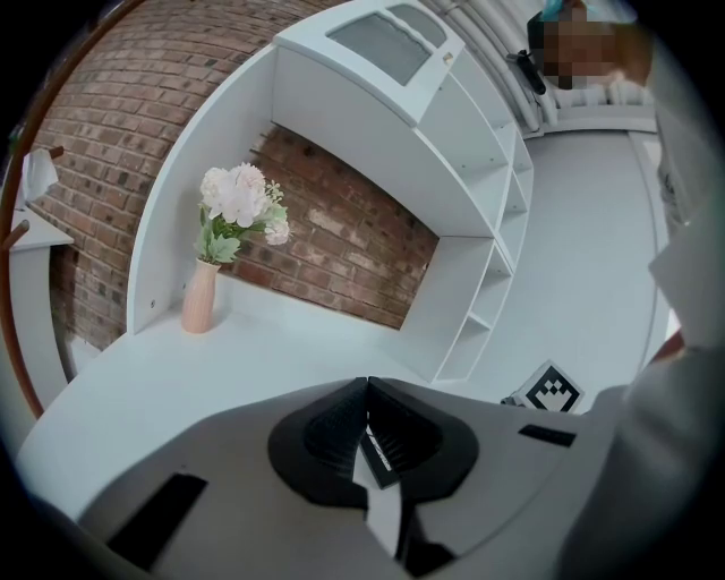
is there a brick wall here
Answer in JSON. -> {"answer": true}
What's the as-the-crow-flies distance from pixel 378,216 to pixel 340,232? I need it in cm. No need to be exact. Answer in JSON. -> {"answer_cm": 17}
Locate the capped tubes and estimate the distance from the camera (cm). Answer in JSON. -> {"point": null, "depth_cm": null}
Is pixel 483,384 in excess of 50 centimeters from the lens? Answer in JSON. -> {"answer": true}
